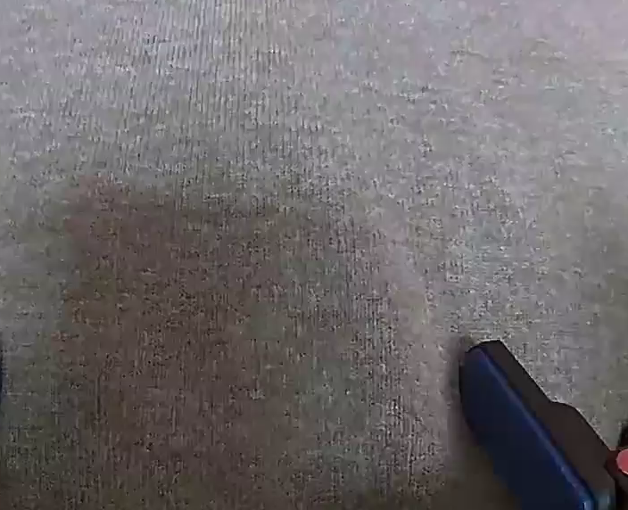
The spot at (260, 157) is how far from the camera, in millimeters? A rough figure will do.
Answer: 138mm
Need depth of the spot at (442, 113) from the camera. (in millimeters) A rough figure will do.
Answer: 154mm
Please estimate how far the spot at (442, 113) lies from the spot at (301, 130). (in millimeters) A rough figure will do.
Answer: 43mm
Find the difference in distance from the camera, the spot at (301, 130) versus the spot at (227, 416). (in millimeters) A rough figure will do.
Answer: 35mm
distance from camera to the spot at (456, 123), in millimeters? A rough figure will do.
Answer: 153mm
